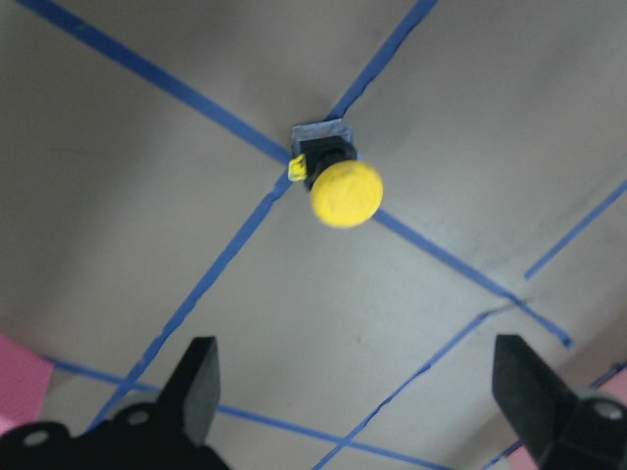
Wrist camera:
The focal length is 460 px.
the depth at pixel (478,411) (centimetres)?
52.8 centimetres
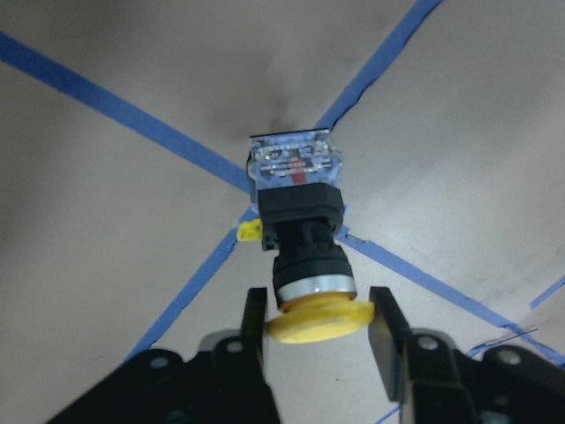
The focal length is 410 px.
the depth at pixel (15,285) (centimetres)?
20.6 centimetres
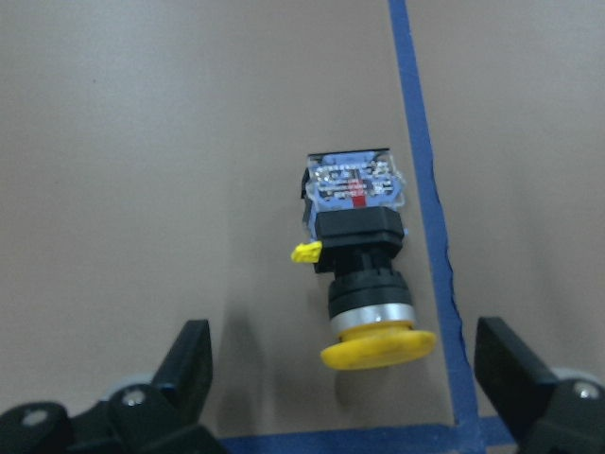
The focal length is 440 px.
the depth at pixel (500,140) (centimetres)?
21.1 centimetres
